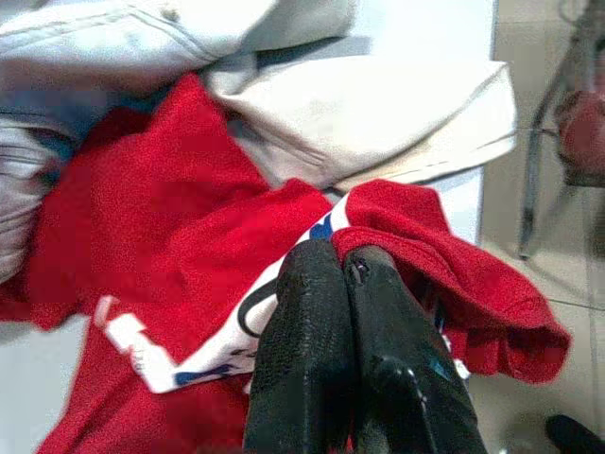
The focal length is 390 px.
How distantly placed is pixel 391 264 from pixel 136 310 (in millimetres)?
186

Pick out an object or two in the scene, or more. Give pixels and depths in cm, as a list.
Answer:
- white label [189, 364]: 17.9 cm

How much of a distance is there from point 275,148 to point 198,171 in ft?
0.186

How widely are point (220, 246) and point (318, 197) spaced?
0.212 ft

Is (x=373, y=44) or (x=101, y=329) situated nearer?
(x=101, y=329)

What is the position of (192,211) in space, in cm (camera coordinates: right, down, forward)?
(-6.6, -1.0, 22.6)

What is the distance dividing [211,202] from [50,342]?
168 mm

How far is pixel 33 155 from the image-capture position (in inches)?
8.75

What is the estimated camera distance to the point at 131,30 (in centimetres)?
21.3

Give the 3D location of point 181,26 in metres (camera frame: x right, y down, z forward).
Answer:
(-0.073, -0.119, 0.224)

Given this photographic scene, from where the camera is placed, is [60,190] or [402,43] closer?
[60,190]

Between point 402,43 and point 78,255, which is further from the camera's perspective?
point 402,43

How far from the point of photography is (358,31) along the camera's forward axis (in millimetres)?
388

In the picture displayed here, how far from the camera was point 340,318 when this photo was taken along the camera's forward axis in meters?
0.066

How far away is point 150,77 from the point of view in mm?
222

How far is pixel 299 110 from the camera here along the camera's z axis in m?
0.247

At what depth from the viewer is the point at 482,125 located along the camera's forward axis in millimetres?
272

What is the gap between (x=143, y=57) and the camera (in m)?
0.215
